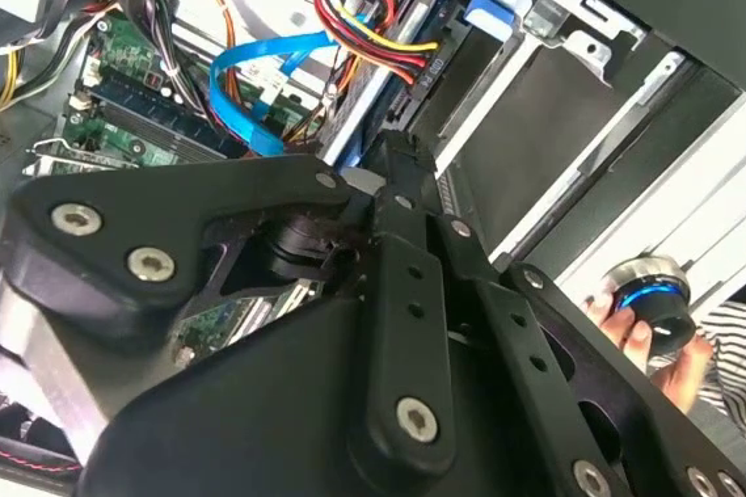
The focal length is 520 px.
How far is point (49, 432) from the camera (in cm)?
33.6
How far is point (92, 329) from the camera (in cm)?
6.6
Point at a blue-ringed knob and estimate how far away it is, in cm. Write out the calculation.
Location: (652, 302)
Edges: (644, 254), (658, 355)
Span in the image = √((658 − 644)² + (355 − 254)²) = 102 px
Physical span ≈ 8.1 cm
Depth = focal length × physical span / span in the image = 520 × 8.1 / 102 = 41.3 cm
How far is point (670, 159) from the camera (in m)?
0.18
